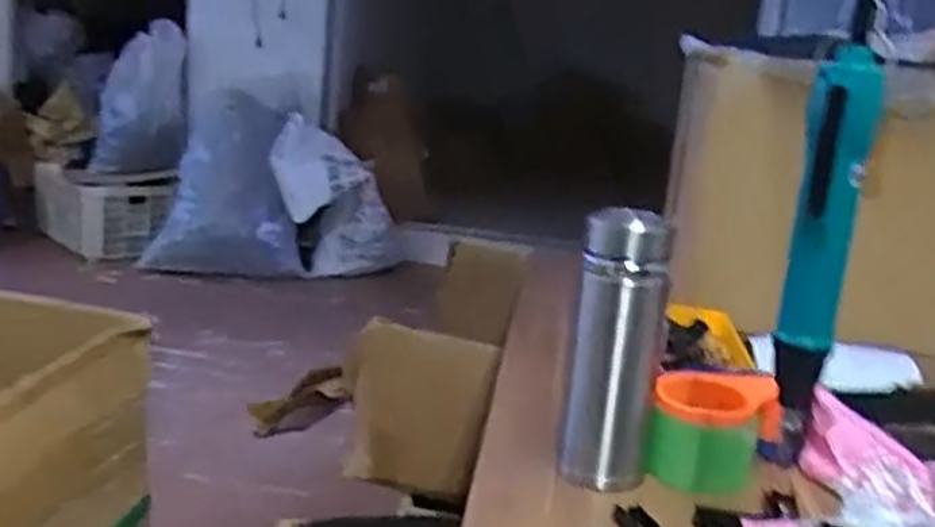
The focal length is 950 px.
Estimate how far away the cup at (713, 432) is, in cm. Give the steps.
Opposite edges: (648, 432), (780, 432)
Real size parallel to the image plane ≈ 10.8 cm
Size in pixels = 780 - 648 = 132 px
Depth = focal length × real size / size in pixels = 950 × 10.8 / 132 = 77.7 cm
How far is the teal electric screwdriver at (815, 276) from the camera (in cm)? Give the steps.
Opposite edges: (855, 45), (790, 461)
Real size parallel to the image plane ≈ 25.0 cm
Size in pixels = √((855 - 790)² + (461 - 45)²) = 421 px
Depth = focal length × real size / size in pixels = 950 × 25.0 / 421 = 56.4 cm
